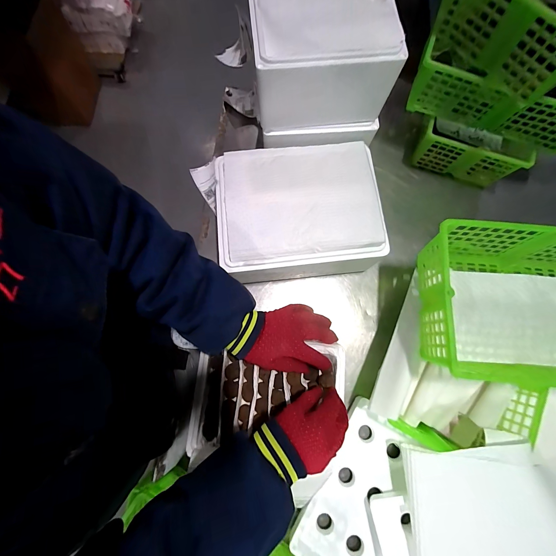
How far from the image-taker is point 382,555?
1.393 feet

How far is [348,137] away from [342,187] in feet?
0.448

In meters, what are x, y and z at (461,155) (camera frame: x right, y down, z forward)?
(0.387, -0.257, 0.548)

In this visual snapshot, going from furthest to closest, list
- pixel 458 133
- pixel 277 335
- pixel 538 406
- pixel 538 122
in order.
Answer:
pixel 458 133, pixel 538 122, pixel 538 406, pixel 277 335

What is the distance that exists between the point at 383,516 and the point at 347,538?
0.236ft

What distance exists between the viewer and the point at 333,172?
47.2 centimetres

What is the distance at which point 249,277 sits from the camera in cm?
48.9

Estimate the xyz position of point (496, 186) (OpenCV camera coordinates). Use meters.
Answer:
(0.499, -0.208, 0.594)

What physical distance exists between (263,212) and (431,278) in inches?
11.47

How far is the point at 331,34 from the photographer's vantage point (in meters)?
0.383

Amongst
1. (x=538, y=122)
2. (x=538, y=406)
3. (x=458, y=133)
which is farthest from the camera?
(x=458, y=133)

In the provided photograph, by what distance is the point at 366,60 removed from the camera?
39.0cm

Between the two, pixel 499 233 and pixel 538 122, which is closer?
pixel 499 233

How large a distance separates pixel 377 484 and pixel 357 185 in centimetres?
52.8

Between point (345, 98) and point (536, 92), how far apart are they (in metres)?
0.274

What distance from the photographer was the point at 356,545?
0.436m

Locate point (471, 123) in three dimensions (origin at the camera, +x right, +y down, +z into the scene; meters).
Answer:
(0.381, -0.304, 0.513)

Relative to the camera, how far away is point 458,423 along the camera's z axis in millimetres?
487

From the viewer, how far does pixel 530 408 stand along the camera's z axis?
1.381 feet

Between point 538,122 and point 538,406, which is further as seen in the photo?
point 538,122

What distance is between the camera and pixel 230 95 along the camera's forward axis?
2.223 ft

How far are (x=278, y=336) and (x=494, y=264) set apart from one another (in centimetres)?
40.3

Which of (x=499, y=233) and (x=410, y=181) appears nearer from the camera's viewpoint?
(x=499, y=233)
